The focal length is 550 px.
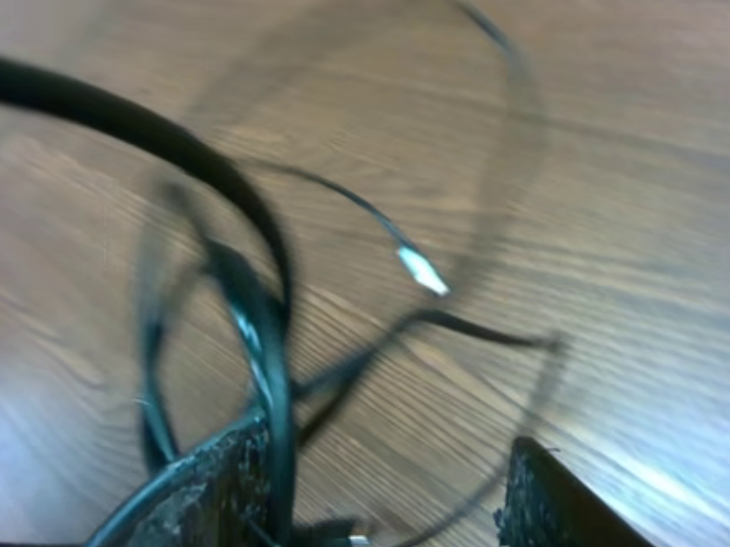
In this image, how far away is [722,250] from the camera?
1.101 feet

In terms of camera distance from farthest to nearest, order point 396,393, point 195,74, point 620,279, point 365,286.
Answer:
point 195,74
point 365,286
point 396,393
point 620,279

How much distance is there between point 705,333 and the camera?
320 millimetres

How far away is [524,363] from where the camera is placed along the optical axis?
0.358m

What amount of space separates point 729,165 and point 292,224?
0.345 metres

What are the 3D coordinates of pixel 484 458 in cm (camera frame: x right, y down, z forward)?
(7.6, 11.7, 34.3)

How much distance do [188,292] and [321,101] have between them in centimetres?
22.9

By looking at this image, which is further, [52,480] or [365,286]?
[52,480]

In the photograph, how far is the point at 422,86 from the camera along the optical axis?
19.85 inches

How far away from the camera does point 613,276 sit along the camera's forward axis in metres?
0.358

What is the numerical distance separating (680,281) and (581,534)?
331mm

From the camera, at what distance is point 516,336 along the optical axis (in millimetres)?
368

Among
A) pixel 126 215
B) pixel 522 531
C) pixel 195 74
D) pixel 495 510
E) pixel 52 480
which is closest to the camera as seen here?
pixel 522 531

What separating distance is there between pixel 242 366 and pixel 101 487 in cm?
15.1

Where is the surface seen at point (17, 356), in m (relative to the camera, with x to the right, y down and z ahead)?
(-0.352, 0.084, 0.570)

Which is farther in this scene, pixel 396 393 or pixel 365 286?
pixel 365 286

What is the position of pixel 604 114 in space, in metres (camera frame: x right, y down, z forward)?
(0.188, -0.124, 0.413)

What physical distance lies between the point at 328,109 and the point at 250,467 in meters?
0.500

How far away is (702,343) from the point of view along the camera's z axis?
319 millimetres

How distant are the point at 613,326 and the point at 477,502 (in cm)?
14.1

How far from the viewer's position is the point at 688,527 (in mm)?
284

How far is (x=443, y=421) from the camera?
0.363 metres

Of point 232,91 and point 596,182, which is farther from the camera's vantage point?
point 232,91
